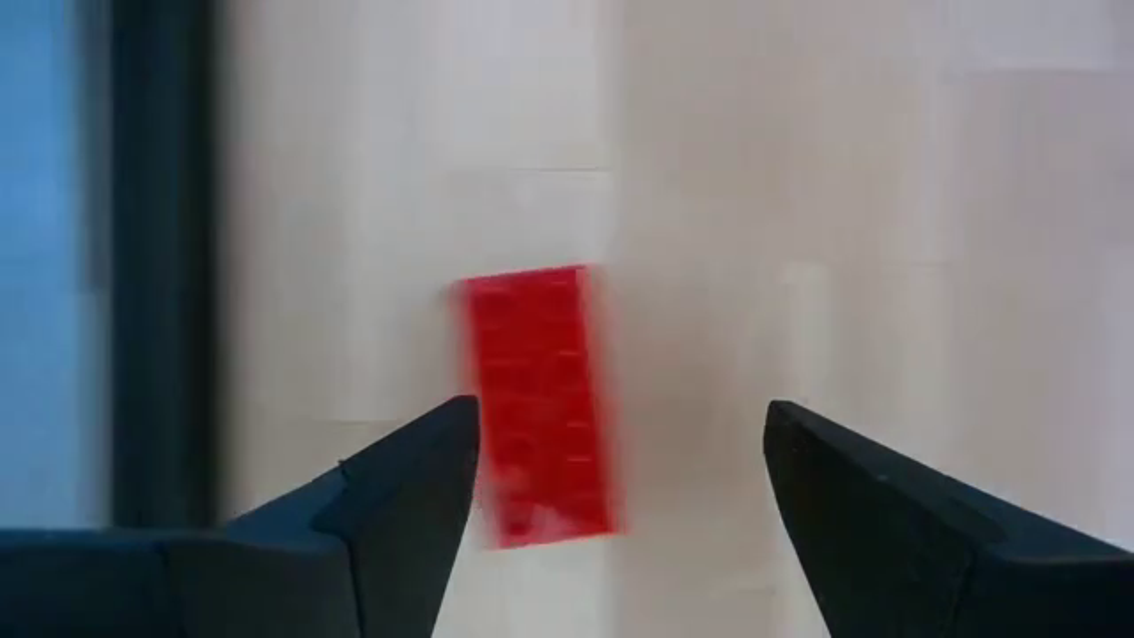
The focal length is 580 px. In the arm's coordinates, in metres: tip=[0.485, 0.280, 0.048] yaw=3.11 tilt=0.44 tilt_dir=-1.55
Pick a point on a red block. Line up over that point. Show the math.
Red block: pixel (539, 406)
Where the gripper would land: (615, 413)
Error right in the picture: about -0.018 m
Error up in the picture: about 0.002 m
Picture right, in the arm's axes = (cos(yaw), sin(yaw)) = (cos(3.11), sin(3.11)) = (-1.000, 0.032)
Picture up, in the arm's axes = (-sin(yaw), cos(yaw)) = (-0.032, -1.000)
Move = error right * picture right + error up * picture up = -0.018 * (-1.000, 0.032) + 0.002 * (-0.032, -1.000) = (0.018, -0.003) m
Target = tip + move = (0.485, 0.280) + (0.018, -0.003) = (0.503, 0.277) m
Distance to move = sqrt(0.018^2 + (-0.003)^2) = 0.018 m
Lined up already (within 0.02 m)? 0.018 < 0.02, so yes
